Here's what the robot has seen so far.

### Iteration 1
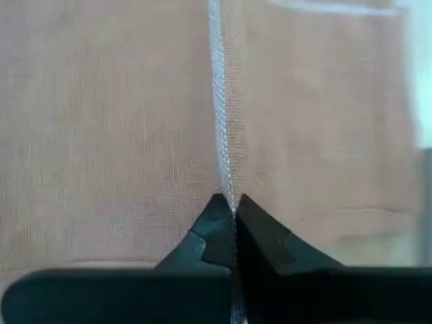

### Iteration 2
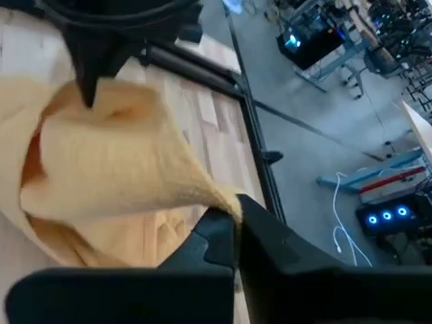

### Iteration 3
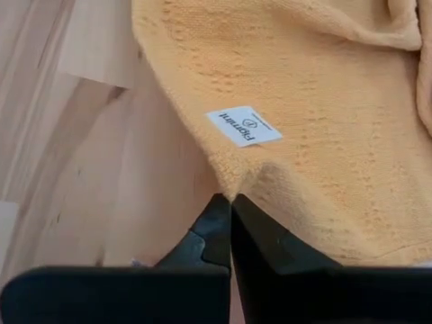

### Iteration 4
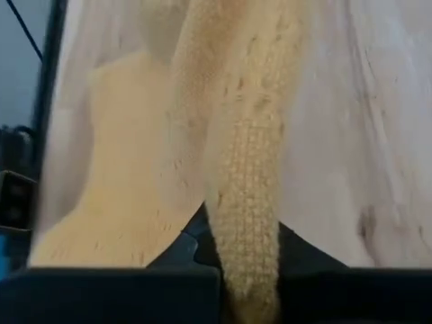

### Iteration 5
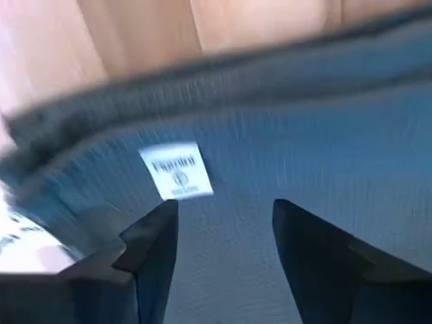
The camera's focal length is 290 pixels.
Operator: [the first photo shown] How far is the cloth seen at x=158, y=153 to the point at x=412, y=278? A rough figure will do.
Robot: Going straight from the cloth seen at x=158, y=153 to the point at x=412, y=278 covers 13 cm.
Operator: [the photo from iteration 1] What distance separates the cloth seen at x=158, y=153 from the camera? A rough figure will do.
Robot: The cloth seen at x=158, y=153 is at a depth of 15 cm.
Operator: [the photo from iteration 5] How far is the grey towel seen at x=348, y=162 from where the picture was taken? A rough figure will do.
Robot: Relative to the camera, the grey towel seen at x=348, y=162 sits at a depth of 14 cm.
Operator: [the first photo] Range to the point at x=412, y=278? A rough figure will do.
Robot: The depth at the point at x=412, y=278 is 4 cm.
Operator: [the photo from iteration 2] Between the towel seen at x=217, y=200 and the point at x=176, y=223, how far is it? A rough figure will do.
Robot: Measured in 3D, the distance from the point at x=176, y=223 to the towel seen at x=217, y=200 is 35 cm.
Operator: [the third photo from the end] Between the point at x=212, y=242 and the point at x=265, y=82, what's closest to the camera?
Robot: Of the point at x=212, y=242 and the point at x=265, y=82, the camera is closer to the point at x=212, y=242.
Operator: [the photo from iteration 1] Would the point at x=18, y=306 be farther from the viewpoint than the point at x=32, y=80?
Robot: Nope.
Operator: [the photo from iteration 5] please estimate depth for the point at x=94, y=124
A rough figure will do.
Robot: The camera sees the point at x=94, y=124 at a depth of 12 cm.
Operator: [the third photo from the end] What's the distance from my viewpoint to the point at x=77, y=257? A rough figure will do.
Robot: Measured from the camera, the point at x=77, y=257 is 14 cm away.
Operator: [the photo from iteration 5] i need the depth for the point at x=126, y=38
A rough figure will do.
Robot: The distance from the camera to the point at x=126, y=38 comes out to 12 cm.
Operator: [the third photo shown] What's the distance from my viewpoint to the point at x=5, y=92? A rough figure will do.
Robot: The point at x=5, y=92 is at a depth of 15 cm.
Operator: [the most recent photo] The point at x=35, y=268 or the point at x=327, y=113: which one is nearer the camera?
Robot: From the camera's viewpoint, the closer of the point at x=35, y=268 and the point at x=327, y=113 is the point at x=327, y=113.
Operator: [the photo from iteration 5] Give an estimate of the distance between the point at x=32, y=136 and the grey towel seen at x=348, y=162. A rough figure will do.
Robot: A string stretched from the point at x=32, y=136 to the grey towel seen at x=348, y=162 would measure 15 cm.
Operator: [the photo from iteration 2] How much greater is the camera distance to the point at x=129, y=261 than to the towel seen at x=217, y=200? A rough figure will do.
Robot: Seen from the camera, the point at x=129, y=261 lies further off than the towel seen at x=217, y=200 by about 24 cm.
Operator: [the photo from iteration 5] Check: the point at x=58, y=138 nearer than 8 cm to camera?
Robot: Nope.
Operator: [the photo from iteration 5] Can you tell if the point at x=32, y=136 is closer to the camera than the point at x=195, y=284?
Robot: Yep.
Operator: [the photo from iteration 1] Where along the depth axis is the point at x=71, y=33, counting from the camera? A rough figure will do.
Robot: Along the camera's viewing axis, the point at x=71, y=33 is 15 cm out.
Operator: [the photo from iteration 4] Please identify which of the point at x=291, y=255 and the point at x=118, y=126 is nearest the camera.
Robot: Between the point at x=291, y=255 and the point at x=118, y=126, the lens is nearest to the point at x=291, y=255.
